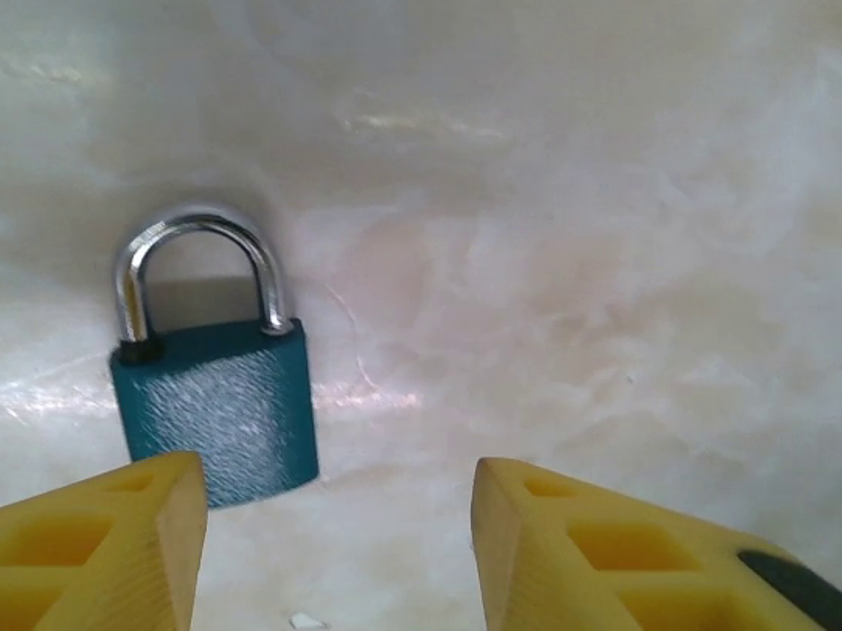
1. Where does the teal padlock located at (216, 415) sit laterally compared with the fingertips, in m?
0.023 metres to the left
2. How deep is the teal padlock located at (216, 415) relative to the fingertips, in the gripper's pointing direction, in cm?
2.2 centimetres
